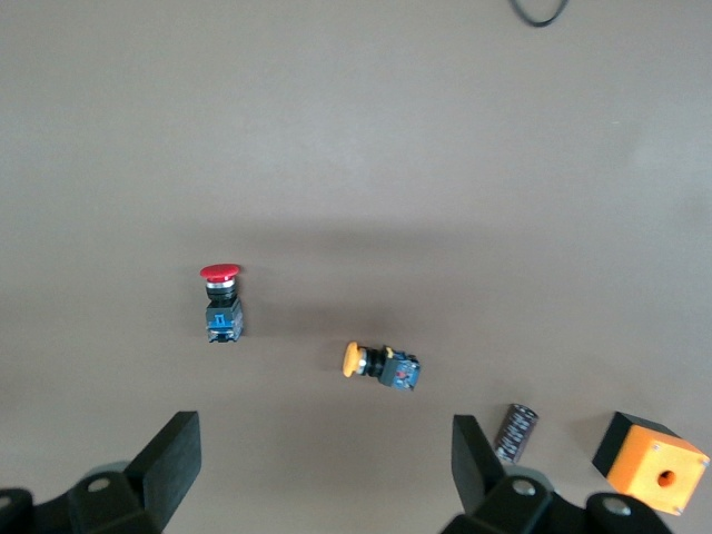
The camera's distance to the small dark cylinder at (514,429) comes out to 50.0 cm.
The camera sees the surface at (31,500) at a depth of 10.8 cm.
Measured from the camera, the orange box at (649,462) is 46.9 cm away.
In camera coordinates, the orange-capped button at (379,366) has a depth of 47.2 cm.
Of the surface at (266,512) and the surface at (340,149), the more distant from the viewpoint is the surface at (266,512).
